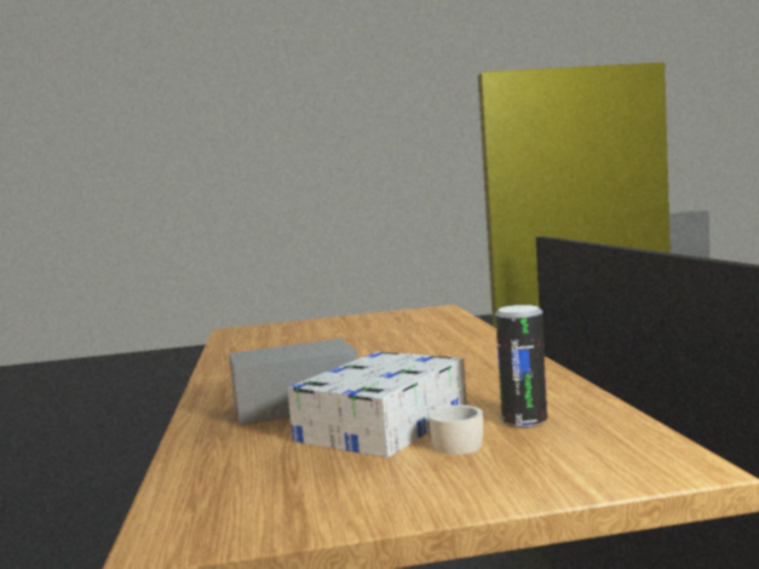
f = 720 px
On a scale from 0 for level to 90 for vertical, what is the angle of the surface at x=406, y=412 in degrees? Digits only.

90

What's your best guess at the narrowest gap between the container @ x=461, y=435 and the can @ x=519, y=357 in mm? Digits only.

49

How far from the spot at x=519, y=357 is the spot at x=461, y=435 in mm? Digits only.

117

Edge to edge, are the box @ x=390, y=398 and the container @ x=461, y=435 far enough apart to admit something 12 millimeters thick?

Yes.

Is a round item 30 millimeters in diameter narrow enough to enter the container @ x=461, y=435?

Yes.

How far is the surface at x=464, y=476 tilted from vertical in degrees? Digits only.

90

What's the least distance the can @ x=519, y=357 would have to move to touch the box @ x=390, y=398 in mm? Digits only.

60

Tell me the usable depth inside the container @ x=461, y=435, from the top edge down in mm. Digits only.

28

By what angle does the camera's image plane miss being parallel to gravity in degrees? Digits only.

7

